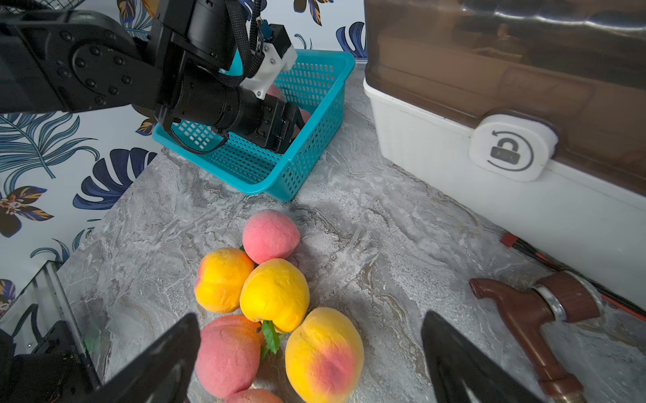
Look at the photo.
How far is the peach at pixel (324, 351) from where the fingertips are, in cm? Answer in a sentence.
The fingertips are 14.0 cm from the peach at pixel (324, 351).
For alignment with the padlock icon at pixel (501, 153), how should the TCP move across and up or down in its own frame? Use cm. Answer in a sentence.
Aligning the claw with the padlock icon at pixel (501, 153) in the end effector's frame takes 14.4 cm right and 3.8 cm up.
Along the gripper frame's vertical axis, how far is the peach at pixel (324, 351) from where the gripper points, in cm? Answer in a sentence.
The up/down offset of the peach at pixel (324, 351) from the tool axis, in the end effector's frame, is 12.4 cm down.
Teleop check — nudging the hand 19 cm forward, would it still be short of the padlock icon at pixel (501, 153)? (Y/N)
N
